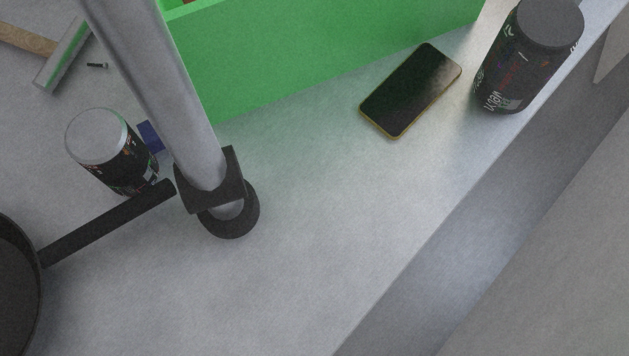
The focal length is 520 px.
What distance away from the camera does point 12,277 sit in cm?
61.1

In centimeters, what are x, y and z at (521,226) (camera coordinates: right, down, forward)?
(60.7, 14.2, 152.2)

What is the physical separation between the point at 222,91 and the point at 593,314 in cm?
54.9

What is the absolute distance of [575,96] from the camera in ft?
5.437

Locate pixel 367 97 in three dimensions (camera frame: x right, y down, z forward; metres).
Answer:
(0.069, -0.105, 0.677)

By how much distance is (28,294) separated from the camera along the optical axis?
0.604 m

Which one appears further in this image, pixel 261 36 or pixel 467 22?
pixel 467 22

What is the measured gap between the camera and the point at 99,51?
0.715m

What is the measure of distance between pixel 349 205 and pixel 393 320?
898 millimetres

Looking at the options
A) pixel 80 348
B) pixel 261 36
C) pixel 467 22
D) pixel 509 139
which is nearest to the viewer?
pixel 261 36

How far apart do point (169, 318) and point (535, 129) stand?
4.500 ft

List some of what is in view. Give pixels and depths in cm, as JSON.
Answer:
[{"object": "jar", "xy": [527, 53], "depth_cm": 54.9}, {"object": "phone", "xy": [409, 90], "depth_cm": 67.9}, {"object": "hammer", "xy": [49, 50], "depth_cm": 68.8}, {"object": "can", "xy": [111, 151], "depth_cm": 53.4}]

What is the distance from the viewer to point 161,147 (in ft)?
2.163

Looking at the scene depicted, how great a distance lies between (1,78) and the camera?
0.703m

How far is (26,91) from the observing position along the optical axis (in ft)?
2.283

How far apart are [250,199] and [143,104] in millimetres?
251

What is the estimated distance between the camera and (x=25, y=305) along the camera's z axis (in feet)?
1.969

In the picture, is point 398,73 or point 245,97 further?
point 398,73
